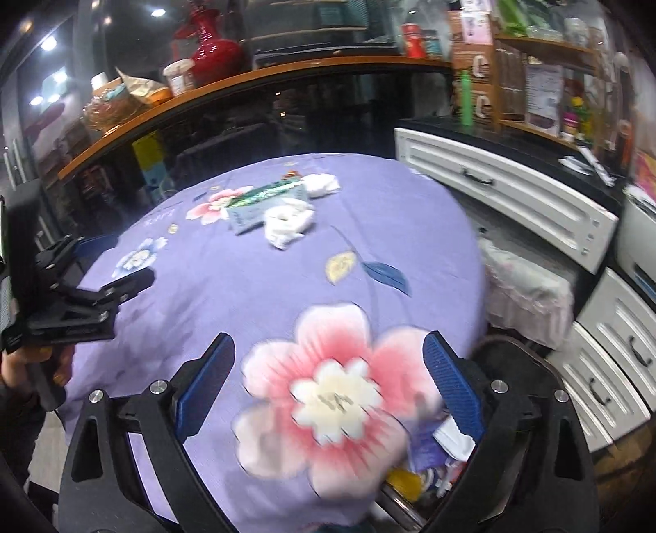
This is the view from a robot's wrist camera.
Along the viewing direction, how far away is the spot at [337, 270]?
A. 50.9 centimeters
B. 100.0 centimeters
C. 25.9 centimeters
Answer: C
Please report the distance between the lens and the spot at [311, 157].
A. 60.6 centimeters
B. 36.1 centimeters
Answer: A
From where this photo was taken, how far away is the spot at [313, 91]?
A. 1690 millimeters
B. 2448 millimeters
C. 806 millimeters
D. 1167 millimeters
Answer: A
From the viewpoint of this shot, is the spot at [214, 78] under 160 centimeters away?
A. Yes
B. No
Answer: A
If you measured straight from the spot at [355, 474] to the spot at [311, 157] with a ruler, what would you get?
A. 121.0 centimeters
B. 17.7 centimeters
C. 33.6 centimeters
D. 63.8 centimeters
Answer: D
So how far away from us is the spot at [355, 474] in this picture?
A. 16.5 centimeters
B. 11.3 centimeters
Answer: B
